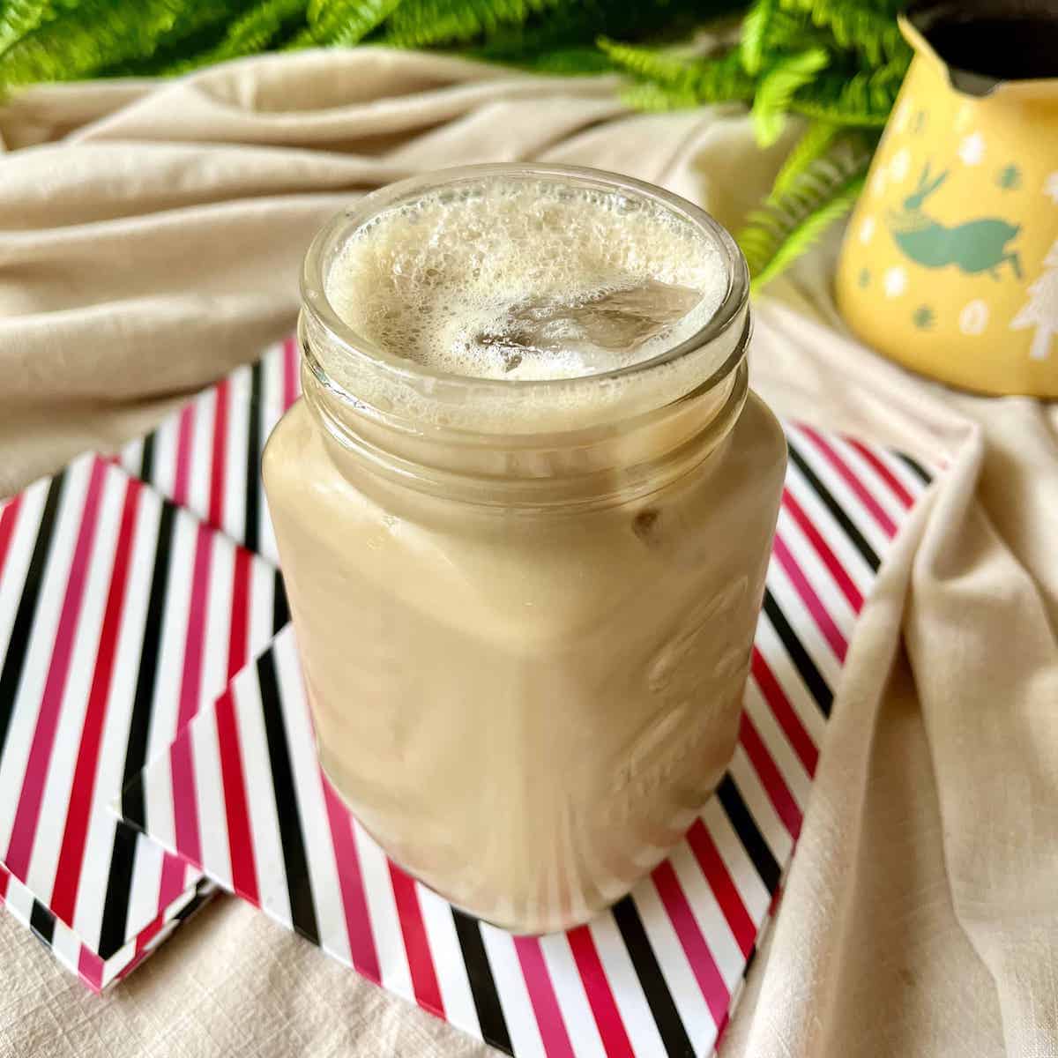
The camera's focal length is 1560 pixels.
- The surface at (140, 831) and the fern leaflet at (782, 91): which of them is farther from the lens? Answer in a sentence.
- For the surface at (140, 831) versus the fern leaflet at (782, 91), the deeper object is the fern leaflet at (782, 91).
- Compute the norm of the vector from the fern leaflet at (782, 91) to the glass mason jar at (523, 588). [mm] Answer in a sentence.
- The fern leaflet at (782, 91) and the glass mason jar at (523, 588) are 231 millimeters apart.
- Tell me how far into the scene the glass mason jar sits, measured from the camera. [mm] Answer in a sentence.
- The distance between the lens and the glass mason jar is 224 millimeters.
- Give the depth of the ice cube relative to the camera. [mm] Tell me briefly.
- The depth of the ice cube is 237 millimeters.
